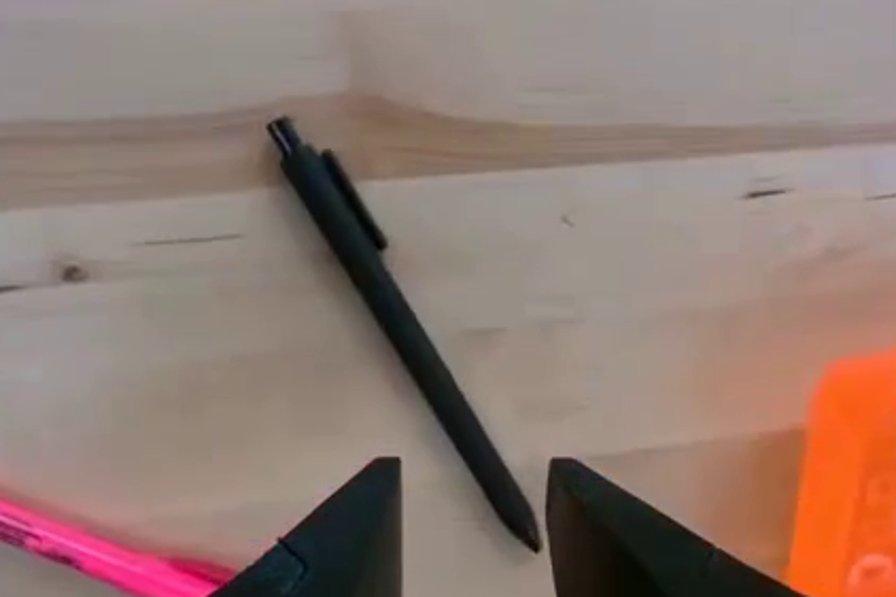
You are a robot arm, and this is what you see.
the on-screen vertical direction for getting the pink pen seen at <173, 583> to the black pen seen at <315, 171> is up
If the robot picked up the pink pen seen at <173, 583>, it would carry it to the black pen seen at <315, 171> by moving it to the right in the frame.
